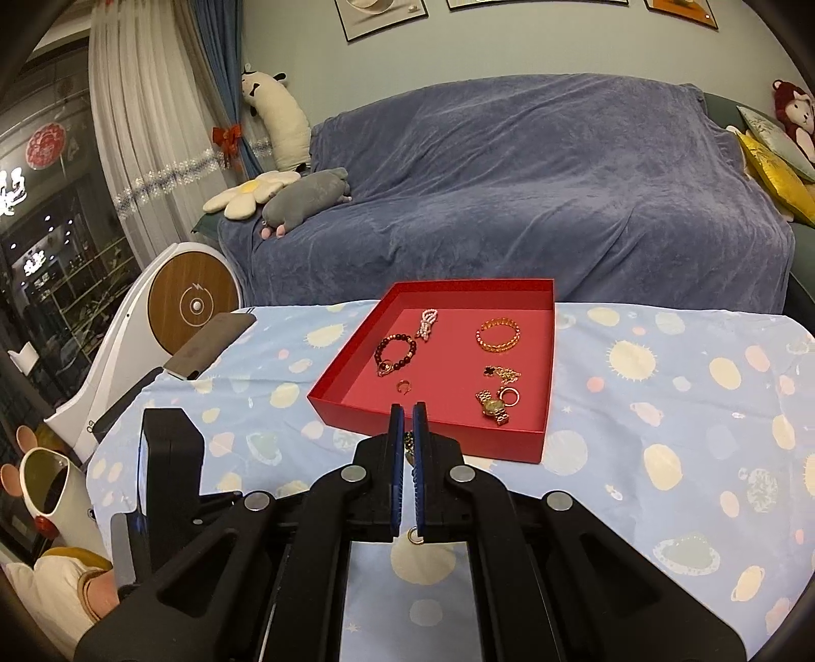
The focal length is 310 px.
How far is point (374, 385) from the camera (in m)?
0.38
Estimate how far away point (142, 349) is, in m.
0.85
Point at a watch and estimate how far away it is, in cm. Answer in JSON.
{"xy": [493, 408], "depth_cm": 29.0}
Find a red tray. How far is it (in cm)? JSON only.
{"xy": [445, 370], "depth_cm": 37.2}
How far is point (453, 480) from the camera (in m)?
0.08
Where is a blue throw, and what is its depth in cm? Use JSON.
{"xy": [606, 187], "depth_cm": 78.4}
